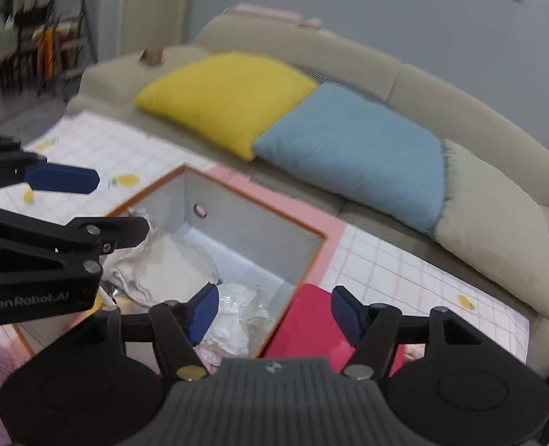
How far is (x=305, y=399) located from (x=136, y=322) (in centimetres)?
6.0

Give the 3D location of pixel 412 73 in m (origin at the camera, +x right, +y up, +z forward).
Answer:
(0.573, 0.621, 0.962)

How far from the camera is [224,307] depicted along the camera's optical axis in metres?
0.283

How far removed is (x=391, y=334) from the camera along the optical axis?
74 millimetres

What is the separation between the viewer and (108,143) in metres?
0.571

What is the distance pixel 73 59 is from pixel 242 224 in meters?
2.586

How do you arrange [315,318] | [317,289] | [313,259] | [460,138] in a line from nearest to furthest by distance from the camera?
[315,318] → [317,289] → [313,259] → [460,138]

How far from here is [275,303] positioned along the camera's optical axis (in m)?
0.372

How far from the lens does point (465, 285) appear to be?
467 mm

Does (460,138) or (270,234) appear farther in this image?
(460,138)

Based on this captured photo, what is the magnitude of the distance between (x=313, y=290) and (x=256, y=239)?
14.1 centimetres

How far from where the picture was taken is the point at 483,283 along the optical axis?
0.483m

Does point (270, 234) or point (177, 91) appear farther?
point (177, 91)

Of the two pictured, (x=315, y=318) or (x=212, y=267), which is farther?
(x=212, y=267)

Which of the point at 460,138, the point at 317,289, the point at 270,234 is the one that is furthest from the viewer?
the point at 460,138

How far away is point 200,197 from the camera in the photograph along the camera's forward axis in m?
0.389

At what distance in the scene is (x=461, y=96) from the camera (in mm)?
913

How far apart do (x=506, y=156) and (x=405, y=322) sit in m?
1.262

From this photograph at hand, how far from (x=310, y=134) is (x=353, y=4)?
97.0 centimetres

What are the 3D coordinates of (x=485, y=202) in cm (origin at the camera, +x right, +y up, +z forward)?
(47.1, 4.7, 51.0)

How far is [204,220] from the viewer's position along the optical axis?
16.26 inches

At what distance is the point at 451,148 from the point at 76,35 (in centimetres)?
277.7

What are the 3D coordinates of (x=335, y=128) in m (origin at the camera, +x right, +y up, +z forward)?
(0.132, 0.208, 0.591)
